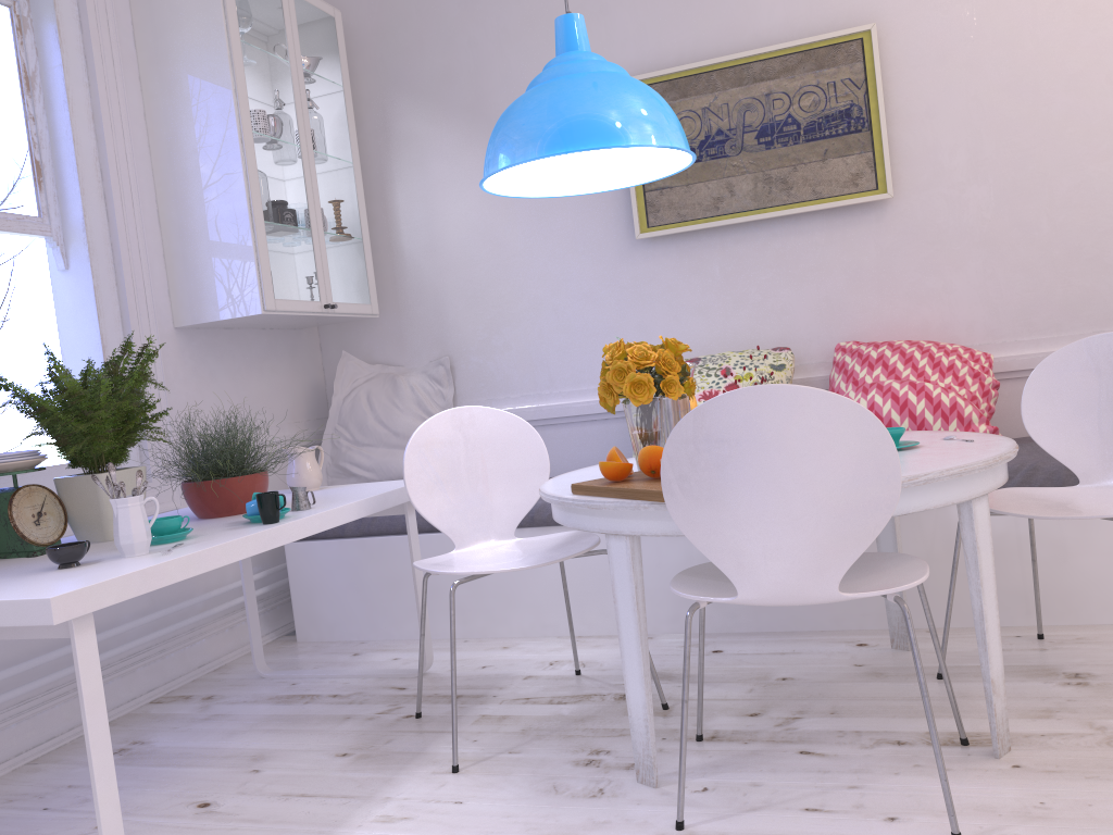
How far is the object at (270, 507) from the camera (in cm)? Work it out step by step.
Endpoints: (270, 491), (270, 524)
Real size ≈ 8.2 cm
Size in pixels = 524 - 491 = 33 px
Focal length ≈ 960 px
Distance = focal length * real size / size in pixels = 960 * 8.2 / 33 = 238.5 cm
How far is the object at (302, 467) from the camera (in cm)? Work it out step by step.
Endpoints: (310, 446), (310, 490)
Real size ≈ 14.3 cm
Size in pixels = 490 - 446 = 44 px
Distance = focal length * real size / size in pixels = 960 * 14.3 / 44 = 312.0 cm
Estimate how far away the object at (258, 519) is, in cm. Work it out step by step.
Endpoints: (244, 517), (290, 510)
Real size ≈ 12.0 cm
Size in pixels = sqrt((290 - 244)^2 + (517 - 510)^2) = 47 px
Distance = focal length * real size / size in pixels = 960 * 12.0 / 47 = 245.1 cm
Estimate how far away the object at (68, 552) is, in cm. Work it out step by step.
Endpoints: (46, 552), (90, 545)
Real size ≈ 9.5 cm
Size in pixels = sqrt((90 - 46)^2 + (552 - 545)^2) = 45 px
Distance = focal length * real size / size in pixels = 960 * 9.5 / 45 = 202.7 cm
